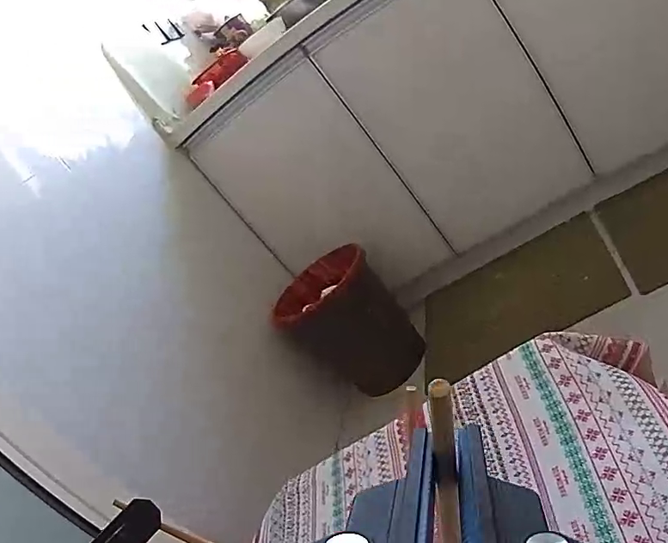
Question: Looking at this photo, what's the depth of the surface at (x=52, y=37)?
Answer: 104.7 cm

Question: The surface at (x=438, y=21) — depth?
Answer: 103.4 cm

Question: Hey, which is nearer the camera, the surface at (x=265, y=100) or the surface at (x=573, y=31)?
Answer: the surface at (x=573, y=31)

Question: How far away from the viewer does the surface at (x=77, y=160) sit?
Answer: 98.4 cm

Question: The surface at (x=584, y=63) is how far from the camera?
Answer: 101.3 cm

